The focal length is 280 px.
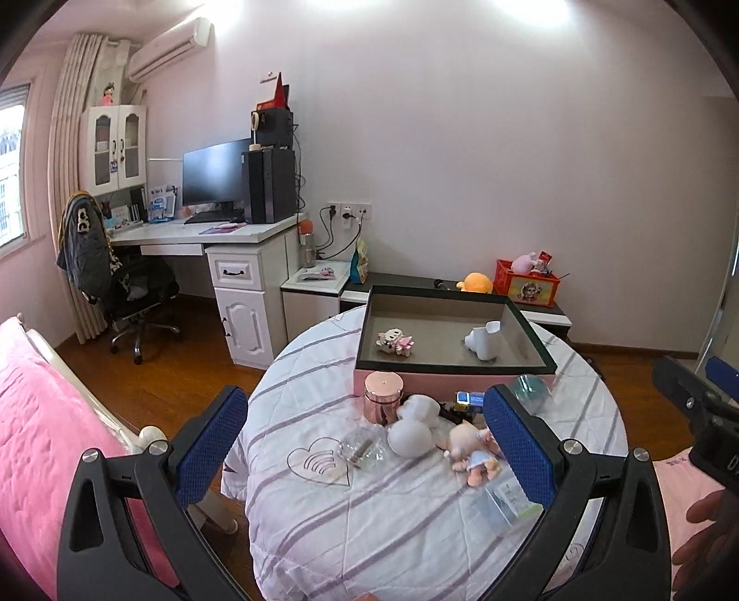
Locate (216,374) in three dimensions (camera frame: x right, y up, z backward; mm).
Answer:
(-796, -381, -1378)

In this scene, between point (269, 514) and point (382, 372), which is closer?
point (269, 514)

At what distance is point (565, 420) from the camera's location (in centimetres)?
29.6

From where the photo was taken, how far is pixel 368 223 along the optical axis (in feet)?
5.017

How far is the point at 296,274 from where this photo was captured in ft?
4.820

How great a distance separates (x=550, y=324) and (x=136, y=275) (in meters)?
2.319

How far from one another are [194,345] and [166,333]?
32.4 centimetres

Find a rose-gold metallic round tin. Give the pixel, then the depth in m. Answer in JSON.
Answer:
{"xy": [384, 398], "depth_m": 0.302}

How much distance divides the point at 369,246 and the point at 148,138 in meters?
2.035

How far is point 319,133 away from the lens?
135.0 cm

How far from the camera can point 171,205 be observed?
165.9cm

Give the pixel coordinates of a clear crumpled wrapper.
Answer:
[363, 449]

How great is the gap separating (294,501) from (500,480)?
0.703 feet

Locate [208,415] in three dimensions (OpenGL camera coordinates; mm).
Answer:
(-52, -37, -80)

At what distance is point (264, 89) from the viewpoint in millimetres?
1065

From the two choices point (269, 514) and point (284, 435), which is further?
point (284, 435)

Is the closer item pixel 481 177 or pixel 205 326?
pixel 481 177

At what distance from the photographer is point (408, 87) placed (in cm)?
116.5

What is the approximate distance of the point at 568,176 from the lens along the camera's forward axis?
1170 mm
